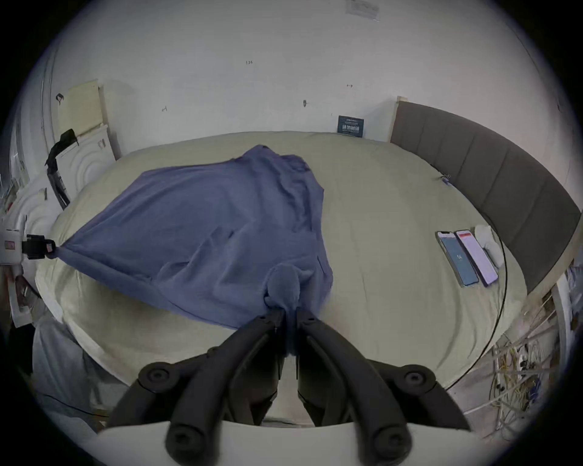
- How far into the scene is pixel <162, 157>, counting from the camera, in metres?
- Around 0.627 metres.
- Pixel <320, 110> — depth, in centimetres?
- Around 87.6 centimetres.
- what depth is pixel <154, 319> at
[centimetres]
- Around 15.9 centimetres.
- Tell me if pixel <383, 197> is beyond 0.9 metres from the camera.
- No.
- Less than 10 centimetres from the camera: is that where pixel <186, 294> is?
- No.
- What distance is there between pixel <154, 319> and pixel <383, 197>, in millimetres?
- Around 497 millimetres.
